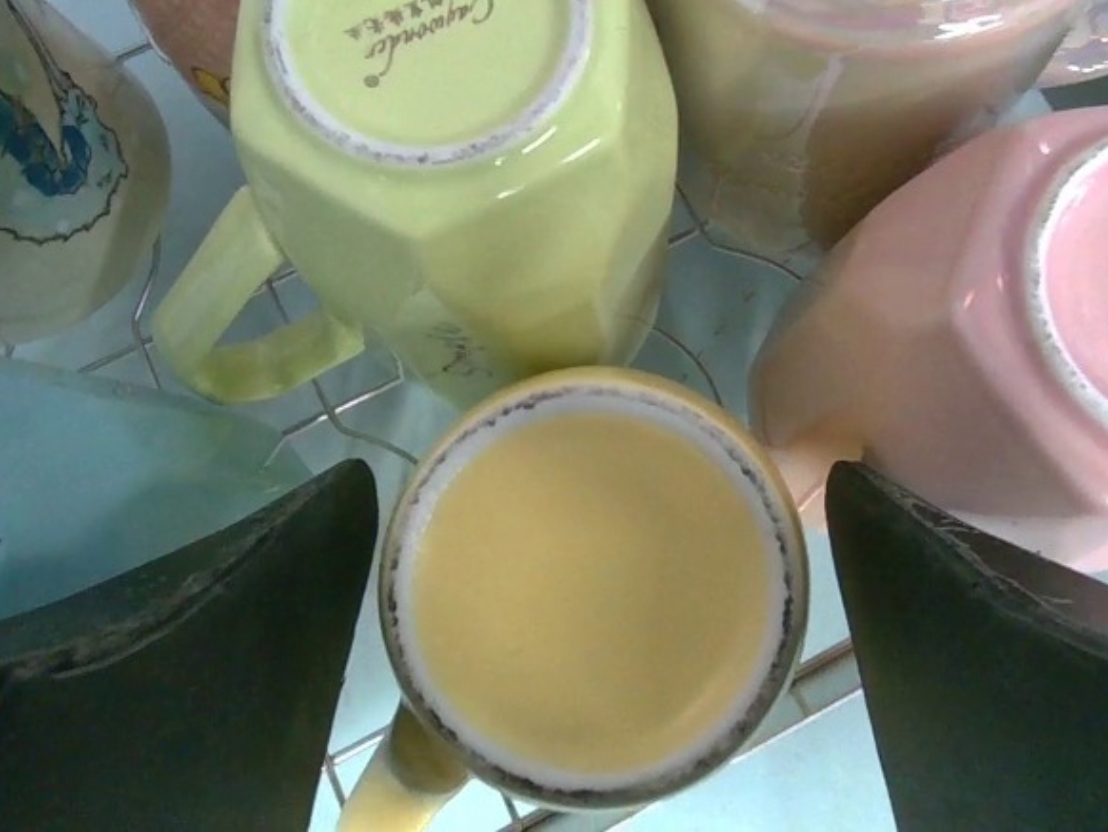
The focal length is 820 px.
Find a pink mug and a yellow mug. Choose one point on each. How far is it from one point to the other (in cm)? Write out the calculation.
Pink mug: at (1084, 337), depth ≈ 10.7 cm
Yellow mug: at (455, 109), depth ≈ 11.4 cm
Offset in the image plane ≈ 9.0 cm
Depth offset = 11.4 - 10.7 = 0.7 cm
Straight-line distance = √(offset in the image plane² + depth offset²) = √(9.0² + 0.7²) = 9.0 cm
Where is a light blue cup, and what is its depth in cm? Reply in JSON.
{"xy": [2, 478], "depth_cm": 11.2}
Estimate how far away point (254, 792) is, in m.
0.098
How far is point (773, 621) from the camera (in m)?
0.109
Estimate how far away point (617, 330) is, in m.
0.161
